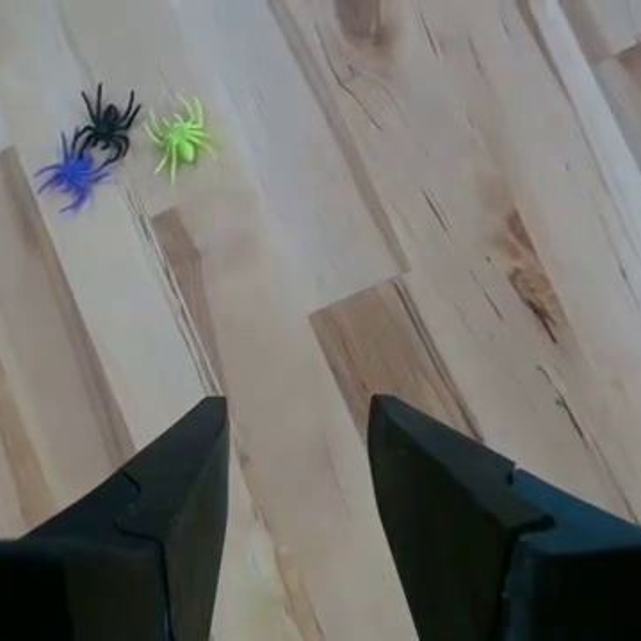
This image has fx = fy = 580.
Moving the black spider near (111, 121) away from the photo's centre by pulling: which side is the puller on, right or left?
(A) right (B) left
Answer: B
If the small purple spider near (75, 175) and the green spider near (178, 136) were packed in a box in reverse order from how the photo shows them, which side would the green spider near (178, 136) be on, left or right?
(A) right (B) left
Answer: B
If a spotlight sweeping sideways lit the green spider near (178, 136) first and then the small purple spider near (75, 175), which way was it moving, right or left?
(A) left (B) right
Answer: A
